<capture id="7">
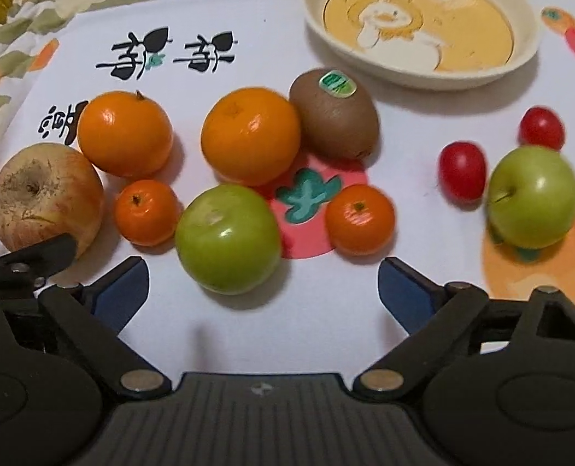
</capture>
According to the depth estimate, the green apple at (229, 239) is 184mm from the camera.
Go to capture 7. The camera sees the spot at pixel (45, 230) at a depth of 187mm.
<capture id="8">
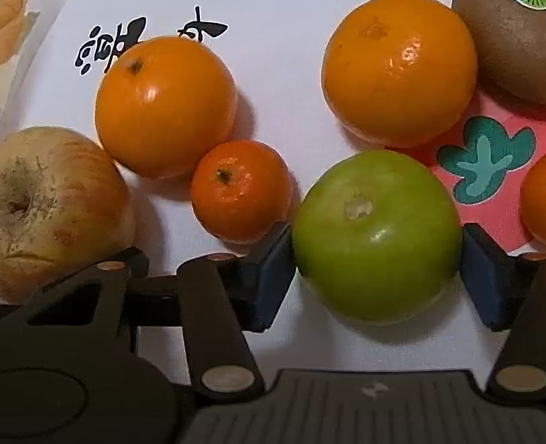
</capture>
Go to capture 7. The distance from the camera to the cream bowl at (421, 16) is 293mm.
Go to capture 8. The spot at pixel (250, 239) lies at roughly 186mm from the camera.
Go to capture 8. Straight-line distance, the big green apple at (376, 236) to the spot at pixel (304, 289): 69mm.
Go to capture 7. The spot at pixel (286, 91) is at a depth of 277mm.
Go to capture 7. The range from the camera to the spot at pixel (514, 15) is 271mm.
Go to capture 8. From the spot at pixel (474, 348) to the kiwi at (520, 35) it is 114mm.
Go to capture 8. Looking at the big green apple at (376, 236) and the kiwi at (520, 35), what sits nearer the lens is the big green apple.
